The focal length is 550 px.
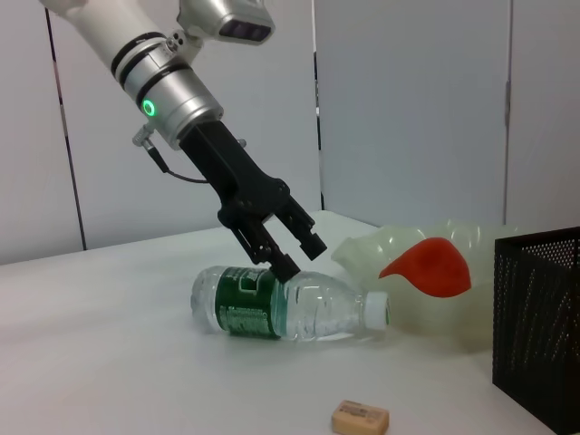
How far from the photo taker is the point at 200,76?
86.6 centimetres

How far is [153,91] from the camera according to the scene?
442mm

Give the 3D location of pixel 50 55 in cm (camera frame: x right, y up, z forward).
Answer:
(-34.6, 23.0, 78.1)

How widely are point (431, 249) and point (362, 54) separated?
0.407 m

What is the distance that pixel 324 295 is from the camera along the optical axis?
47.1 cm

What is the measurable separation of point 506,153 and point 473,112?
6.6cm

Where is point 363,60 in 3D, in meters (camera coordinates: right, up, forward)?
(0.100, 0.235, 0.816)

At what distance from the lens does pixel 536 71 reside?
56.2 cm

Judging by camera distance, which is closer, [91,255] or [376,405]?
[376,405]

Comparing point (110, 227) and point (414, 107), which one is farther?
point (110, 227)

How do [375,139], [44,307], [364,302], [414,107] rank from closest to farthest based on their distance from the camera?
1. [364,302]
2. [44,307]
3. [414,107]
4. [375,139]

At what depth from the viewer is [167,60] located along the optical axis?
0.443 m

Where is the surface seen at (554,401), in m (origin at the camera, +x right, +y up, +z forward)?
(0.159, -0.113, 0.342)

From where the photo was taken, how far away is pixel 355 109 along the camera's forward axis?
2.814ft

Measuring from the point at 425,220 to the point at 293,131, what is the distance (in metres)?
0.304

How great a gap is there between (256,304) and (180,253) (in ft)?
1.089

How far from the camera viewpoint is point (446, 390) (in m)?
0.401

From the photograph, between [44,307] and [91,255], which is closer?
[44,307]

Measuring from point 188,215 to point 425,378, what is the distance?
1.885 feet

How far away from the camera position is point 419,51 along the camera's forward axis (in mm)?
710

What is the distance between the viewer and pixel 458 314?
45.5cm

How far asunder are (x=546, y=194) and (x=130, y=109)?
23.31 inches

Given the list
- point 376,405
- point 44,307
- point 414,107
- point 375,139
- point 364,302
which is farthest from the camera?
point 375,139
